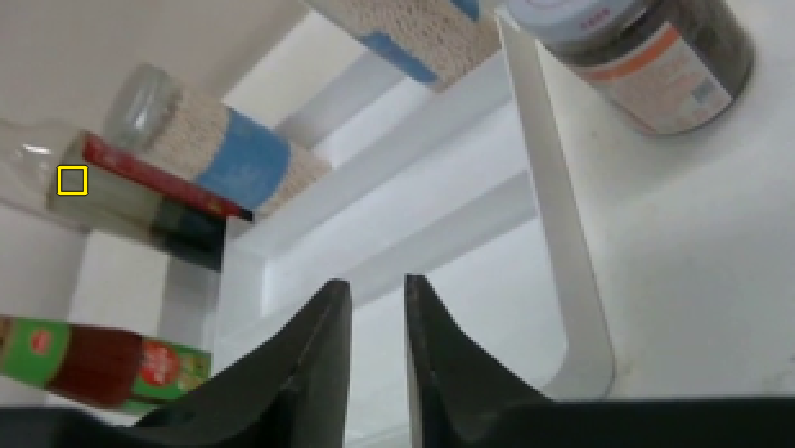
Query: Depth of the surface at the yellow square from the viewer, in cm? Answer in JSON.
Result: {"value_cm": 43.6}
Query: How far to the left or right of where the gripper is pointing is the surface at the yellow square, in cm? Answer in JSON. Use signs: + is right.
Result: {"right_cm": -21.7}
